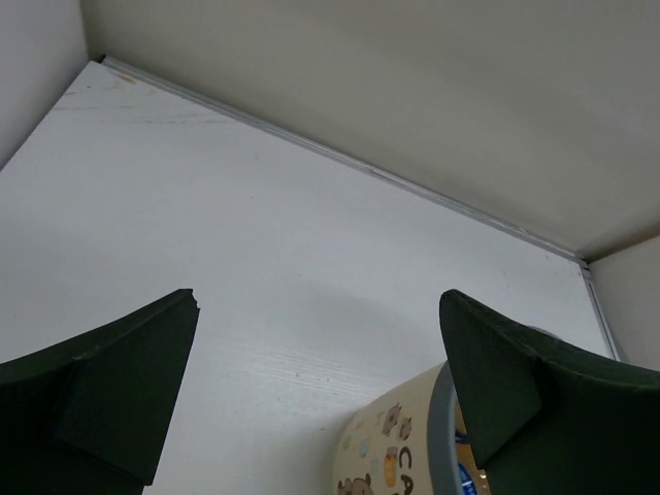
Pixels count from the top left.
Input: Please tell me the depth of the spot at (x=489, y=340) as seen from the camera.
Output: about 10cm
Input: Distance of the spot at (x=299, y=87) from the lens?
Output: about 72cm
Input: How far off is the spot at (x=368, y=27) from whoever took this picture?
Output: about 62cm
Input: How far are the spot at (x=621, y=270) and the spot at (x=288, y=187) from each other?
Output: about 83cm
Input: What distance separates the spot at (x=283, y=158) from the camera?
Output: about 71cm
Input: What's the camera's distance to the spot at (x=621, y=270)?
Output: about 96cm
